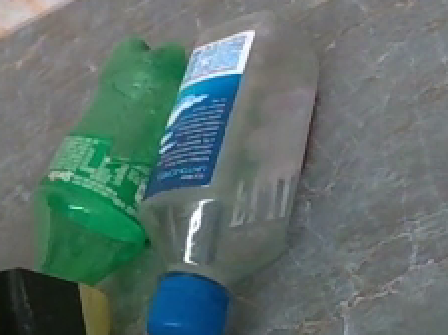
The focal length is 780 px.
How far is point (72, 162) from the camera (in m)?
0.375
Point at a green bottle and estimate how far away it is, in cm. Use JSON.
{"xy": [86, 198], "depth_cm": 36.0}
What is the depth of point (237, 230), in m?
0.319
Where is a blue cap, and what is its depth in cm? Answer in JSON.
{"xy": [190, 308], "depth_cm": 30.1}
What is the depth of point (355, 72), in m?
0.385
